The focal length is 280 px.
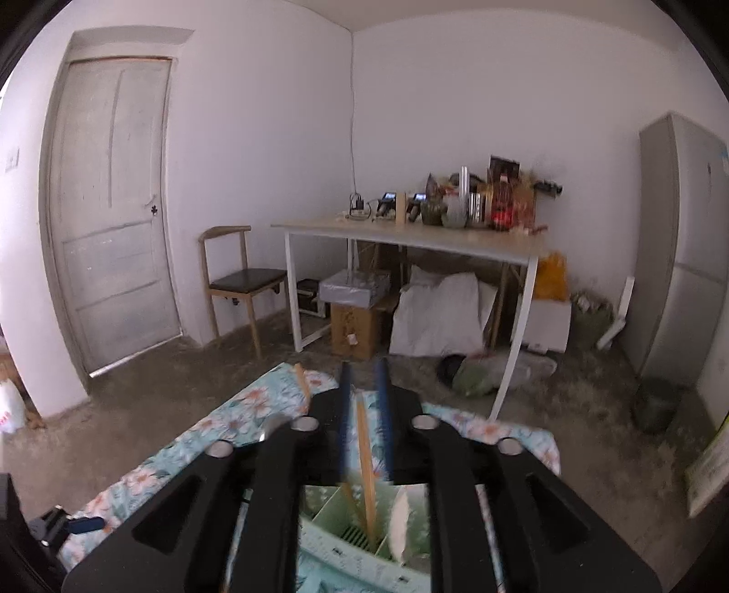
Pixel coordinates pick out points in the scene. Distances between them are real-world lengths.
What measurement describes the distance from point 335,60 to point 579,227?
249.8 cm

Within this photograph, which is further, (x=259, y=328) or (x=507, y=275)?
(x=259, y=328)

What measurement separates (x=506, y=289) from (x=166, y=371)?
2016 mm

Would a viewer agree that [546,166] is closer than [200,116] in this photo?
No

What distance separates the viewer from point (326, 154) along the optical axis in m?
2.135

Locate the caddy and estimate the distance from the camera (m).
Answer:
(337, 511), 0.193 m

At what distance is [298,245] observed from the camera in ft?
6.873

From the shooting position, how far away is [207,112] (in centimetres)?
123.6

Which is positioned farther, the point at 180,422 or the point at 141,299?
the point at 141,299

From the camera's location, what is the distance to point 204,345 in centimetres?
156.1

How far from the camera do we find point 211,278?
1528 mm

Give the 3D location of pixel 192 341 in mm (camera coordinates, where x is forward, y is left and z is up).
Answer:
(1593, 1108, -264)

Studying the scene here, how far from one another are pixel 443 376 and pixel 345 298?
24.66 inches

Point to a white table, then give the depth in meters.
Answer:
(409, 237), 0.970 meters

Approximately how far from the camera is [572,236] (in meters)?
1.531

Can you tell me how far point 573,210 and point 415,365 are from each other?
5.093ft

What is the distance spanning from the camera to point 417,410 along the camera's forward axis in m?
0.087

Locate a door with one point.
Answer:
(114,205)

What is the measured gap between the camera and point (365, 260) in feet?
6.311

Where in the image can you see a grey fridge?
(683, 251)

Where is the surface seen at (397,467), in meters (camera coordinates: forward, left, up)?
(0.065, -0.010, -0.044)
